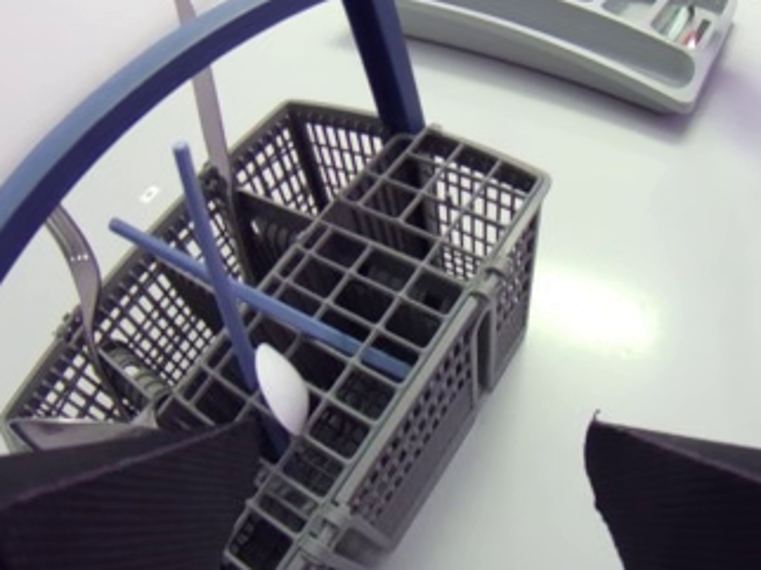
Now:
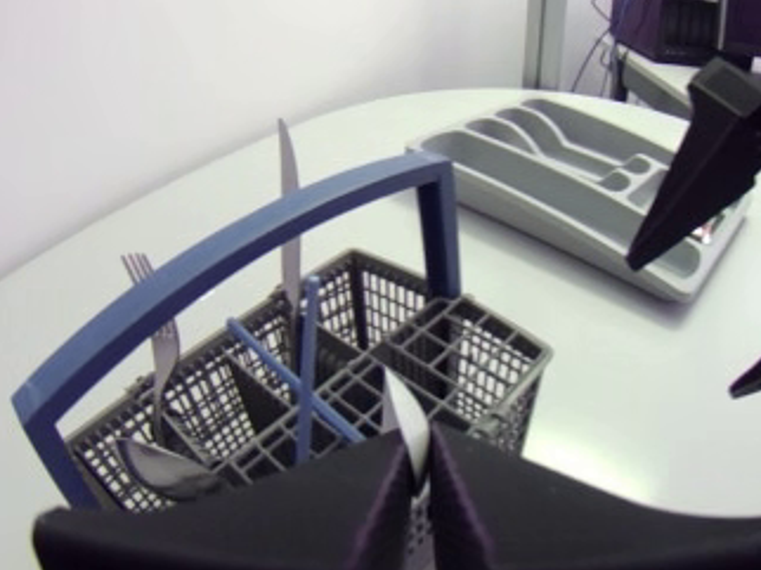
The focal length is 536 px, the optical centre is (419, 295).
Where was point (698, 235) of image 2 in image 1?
[685, 41]
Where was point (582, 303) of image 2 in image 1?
[570, 125]
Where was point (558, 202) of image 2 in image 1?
[525, 19]
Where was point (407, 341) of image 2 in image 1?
[367, 195]
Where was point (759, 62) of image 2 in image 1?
out of view
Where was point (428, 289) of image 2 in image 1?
[384, 127]
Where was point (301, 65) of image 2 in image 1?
out of view
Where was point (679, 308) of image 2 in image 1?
[680, 120]
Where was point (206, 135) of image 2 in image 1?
[130, 29]
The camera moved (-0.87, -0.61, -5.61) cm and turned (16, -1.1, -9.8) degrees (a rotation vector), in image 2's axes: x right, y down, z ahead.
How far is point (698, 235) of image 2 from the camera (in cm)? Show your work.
In image 1: (685, 41)
Lens distortion: too large to triangulate
Estimated depth ≈ 54.4 cm
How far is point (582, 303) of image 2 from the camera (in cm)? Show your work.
In image 1: (570, 125)
Lens distortion: too large to triangulate
Estimated depth ≈ 47.8 cm
